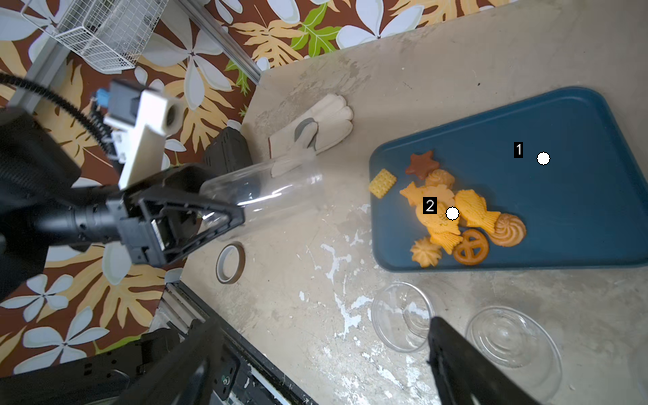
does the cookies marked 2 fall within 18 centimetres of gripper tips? nope
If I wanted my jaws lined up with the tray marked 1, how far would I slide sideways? The sideways correction needed to align the end effector with the tray marked 1 is 29.3 centimetres right.
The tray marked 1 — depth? The depth of the tray marked 1 is 30.3 centimetres.
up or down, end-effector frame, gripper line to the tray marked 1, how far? In the gripper's frame, the tray marked 1's up/down displacement from the approach line is 0.1 centimetres up.
